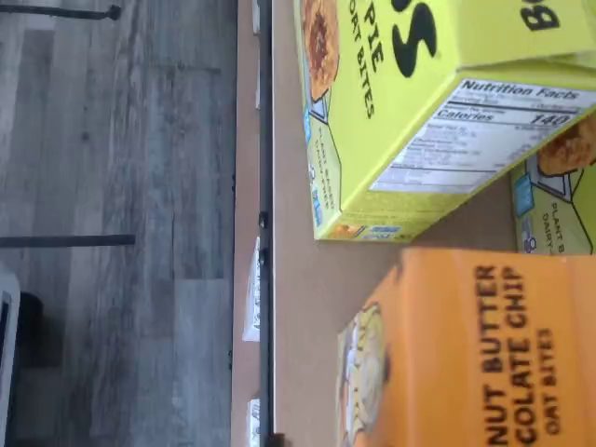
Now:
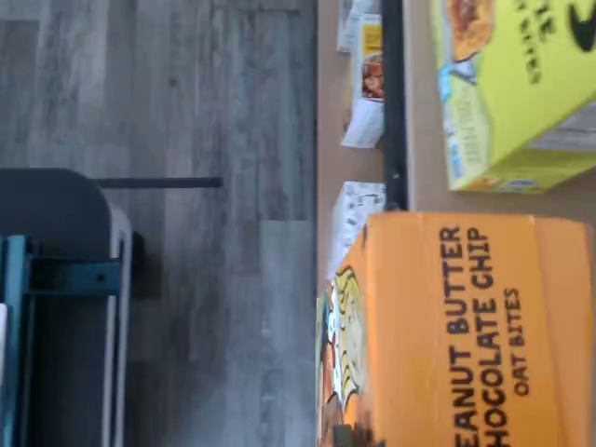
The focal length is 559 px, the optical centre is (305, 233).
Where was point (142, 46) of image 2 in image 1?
[54, 99]
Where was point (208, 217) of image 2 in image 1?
[117, 276]
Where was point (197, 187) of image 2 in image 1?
[107, 245]
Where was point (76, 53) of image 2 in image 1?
out of view
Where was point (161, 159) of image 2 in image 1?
[68, 215]
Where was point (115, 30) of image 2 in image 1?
[25, 83]
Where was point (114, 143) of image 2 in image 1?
[17, 199]
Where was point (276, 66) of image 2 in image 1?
[195, 123]
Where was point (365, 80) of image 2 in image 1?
hidden
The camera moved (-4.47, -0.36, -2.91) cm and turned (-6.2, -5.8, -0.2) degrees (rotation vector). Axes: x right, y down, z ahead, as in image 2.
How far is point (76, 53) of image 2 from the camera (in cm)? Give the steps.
Same point in image 1: out of view, so can't triangulate
Depth ~ 107.4 cm
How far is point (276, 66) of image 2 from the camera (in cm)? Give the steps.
Same point in image 1: (195, 123)
Lens distortion: small
Corrected for the turn = (195, 123) rotated by (6.2, 5.8, 0.2) degrees = (251, 60)
Parallax in x = 251 - 276 = -25 px
Pixels from centre = 251 - 305 = -54 px
Depth = (focal length * move right - pixels from centre * move ahead) / parallax = (559 * (-4.47) - (-54) * (-2.91)) / (-25) = (-2498.73 - 157.14) / (-25) = -2655.87 / (-25) = 106.2 cm
